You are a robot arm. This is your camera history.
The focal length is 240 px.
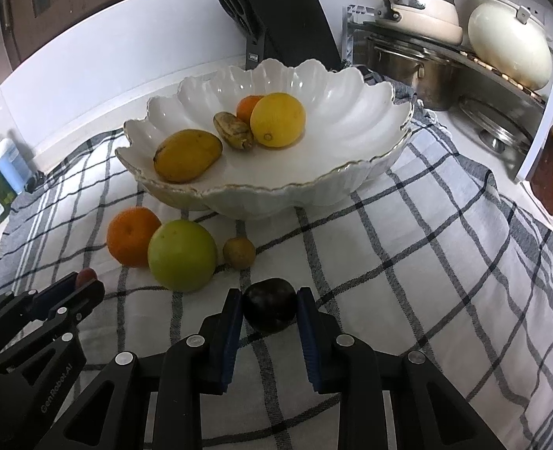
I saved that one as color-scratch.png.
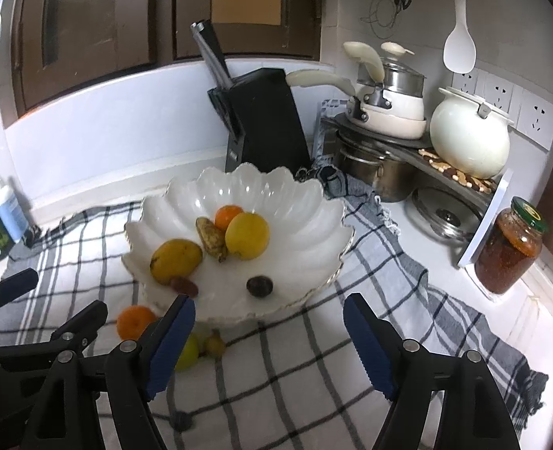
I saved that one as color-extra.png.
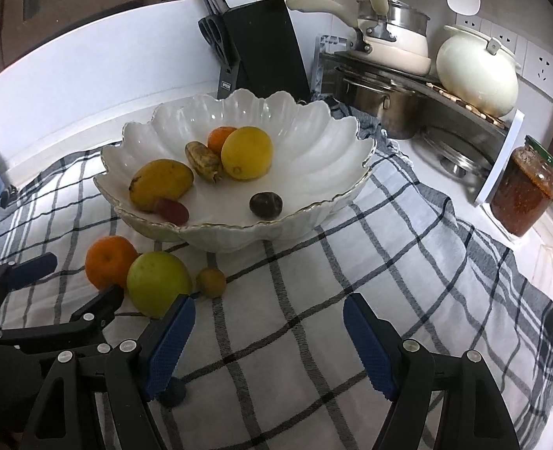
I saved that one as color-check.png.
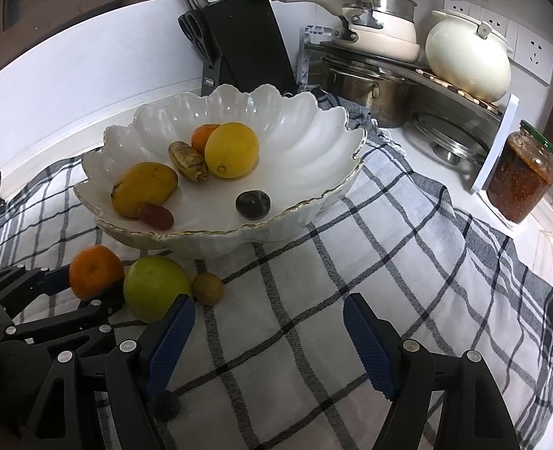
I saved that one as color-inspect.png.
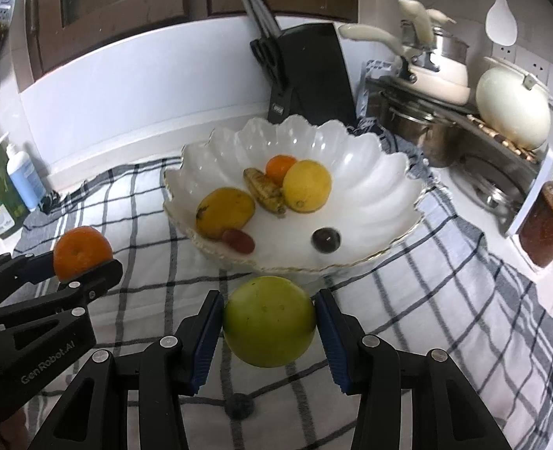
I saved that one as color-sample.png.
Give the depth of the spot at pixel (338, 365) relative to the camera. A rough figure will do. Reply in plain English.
The depth is 73 millimetres.
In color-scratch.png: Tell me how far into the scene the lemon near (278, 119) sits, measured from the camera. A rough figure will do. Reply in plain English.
It's roughly 213 millimetres from the lens.
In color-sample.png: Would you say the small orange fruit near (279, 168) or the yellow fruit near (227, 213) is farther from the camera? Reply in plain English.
The small orange fruit is more distant.
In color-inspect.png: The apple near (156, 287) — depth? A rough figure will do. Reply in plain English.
Somewhere near 133 millimetres.
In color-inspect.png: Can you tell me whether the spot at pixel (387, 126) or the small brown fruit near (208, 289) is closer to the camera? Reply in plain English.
The small brown fruit near (208, 289) is the nearer one.
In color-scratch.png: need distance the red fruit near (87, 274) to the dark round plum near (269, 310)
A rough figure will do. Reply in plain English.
Around 143 millimetres.
